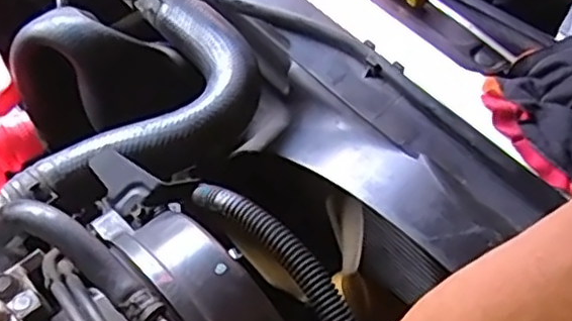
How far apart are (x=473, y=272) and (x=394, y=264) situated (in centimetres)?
46.7

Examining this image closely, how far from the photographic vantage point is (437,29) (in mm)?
625

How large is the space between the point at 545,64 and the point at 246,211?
30.5cm

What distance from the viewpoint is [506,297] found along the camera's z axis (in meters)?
0.177

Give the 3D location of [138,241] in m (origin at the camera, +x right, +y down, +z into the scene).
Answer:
(-0.091, 0.050, 0.418)

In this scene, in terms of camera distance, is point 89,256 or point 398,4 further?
point 398,4

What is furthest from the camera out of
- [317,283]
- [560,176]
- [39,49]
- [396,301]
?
[396,301]

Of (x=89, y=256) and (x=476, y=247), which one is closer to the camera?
(x=89, y=256)

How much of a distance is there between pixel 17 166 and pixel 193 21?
0.702ft

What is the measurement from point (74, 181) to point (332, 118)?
0.196m

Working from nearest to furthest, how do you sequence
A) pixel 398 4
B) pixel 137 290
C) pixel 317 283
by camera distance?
pixel 137 290
pixel 317 283
pixel 398 4

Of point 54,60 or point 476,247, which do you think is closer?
point 476,247

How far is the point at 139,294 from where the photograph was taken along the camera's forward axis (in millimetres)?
346

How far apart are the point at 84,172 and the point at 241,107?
12.3 centimetres

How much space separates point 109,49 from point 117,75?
0.094ft

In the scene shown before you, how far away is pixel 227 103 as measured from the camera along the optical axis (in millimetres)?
504

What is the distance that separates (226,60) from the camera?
0.521m

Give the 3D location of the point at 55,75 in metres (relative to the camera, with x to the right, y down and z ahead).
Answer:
(-0.207, -0.077, 0.601)

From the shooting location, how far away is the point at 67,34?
569mm

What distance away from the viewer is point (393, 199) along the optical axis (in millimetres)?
449

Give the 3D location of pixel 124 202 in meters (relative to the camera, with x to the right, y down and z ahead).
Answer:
(-0.105, 0.027, 0.439)

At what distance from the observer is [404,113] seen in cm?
48.4

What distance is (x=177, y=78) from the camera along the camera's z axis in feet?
2.264
